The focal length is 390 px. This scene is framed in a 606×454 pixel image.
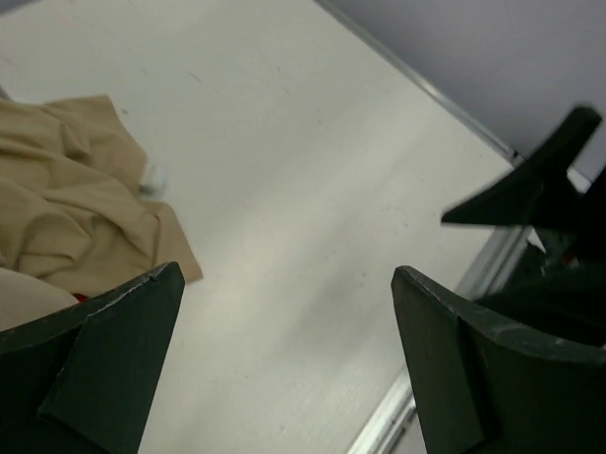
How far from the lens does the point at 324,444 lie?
1.334 feet

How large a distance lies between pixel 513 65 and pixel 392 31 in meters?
0.214

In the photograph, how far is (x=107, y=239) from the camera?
410mm

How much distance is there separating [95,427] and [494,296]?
0.720ft

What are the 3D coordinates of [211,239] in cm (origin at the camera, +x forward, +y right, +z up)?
(45.8, -10.9, -1.5)

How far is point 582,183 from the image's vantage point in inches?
25.28

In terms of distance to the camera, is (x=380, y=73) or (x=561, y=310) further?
(x=380, y=73)

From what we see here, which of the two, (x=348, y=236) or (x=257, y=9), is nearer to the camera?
(x=348, y=236)

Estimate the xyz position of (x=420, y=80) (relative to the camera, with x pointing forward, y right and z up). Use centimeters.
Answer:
(64.5, 19.6, 24.5)

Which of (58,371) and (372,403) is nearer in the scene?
(58,371)

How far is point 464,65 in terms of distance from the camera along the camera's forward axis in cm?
65.1

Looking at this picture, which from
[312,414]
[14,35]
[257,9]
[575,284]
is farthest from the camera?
[257,9]

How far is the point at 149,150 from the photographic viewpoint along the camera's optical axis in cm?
48.0

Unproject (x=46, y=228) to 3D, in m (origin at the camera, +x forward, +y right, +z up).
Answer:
(0.372, -0.251, -0.001)

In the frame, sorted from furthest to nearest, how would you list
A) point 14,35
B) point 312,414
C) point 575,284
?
point 14,35
point 312,414
point 575,284

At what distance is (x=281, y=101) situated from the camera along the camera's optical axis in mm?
558

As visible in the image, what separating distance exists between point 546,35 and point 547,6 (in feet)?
0.130

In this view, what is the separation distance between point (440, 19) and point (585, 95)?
249mm

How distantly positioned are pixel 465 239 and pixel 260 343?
0.323 m

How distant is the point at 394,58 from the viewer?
25.59 inches

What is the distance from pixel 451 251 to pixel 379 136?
0.647ft

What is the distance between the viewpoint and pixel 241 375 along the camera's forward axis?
41.2cm

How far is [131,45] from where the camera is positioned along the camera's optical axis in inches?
20.87
